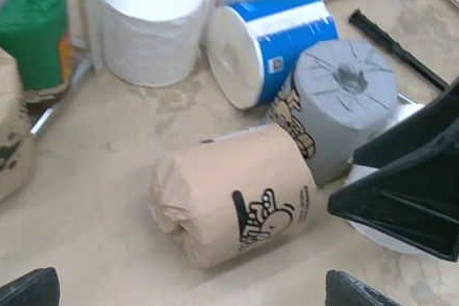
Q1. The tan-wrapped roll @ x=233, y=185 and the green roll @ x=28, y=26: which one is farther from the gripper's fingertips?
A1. the green roll

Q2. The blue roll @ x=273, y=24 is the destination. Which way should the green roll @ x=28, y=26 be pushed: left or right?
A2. right

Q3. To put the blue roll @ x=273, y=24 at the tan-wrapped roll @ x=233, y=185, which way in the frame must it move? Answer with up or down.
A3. down

